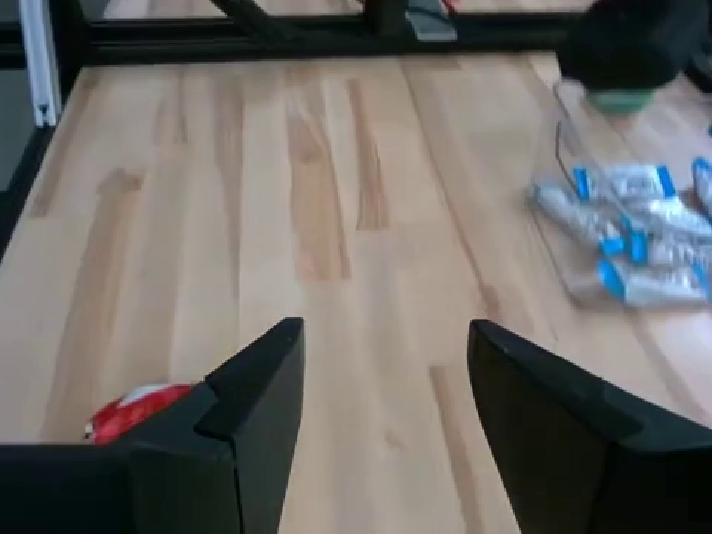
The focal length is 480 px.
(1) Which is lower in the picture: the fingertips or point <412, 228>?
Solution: the fingertips
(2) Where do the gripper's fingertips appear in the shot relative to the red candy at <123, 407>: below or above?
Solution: above
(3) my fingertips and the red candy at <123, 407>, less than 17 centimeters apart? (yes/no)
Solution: no
